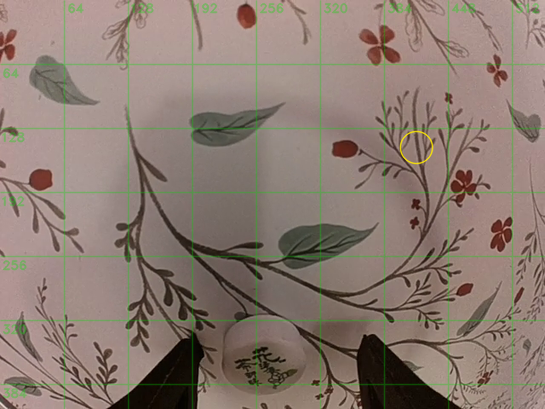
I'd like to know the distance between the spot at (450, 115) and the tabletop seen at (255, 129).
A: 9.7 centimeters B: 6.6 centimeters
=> B
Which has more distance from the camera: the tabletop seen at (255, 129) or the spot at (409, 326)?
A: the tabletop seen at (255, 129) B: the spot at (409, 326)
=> B
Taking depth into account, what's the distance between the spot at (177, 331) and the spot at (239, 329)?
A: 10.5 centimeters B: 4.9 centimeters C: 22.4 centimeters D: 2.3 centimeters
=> D
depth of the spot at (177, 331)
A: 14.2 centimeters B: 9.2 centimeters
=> B
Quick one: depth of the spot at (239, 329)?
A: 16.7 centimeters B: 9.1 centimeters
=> B
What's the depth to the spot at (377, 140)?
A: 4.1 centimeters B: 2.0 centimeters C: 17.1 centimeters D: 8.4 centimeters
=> D
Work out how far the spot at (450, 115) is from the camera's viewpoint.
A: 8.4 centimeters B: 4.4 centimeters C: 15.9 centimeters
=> A
